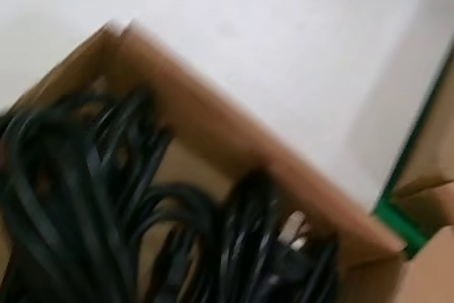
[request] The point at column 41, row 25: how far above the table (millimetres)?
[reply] 0
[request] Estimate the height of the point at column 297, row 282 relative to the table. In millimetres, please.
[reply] 37
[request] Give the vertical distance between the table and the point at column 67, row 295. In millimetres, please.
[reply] 64
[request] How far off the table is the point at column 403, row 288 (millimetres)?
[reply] 52
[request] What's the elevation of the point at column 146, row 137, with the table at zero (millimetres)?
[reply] 34
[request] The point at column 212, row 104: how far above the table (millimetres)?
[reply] 55
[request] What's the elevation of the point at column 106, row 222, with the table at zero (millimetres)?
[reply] 71
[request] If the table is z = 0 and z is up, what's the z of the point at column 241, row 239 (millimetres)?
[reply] 41
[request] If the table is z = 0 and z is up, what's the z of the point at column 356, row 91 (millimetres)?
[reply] 0
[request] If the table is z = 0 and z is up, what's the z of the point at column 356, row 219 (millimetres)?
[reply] 51
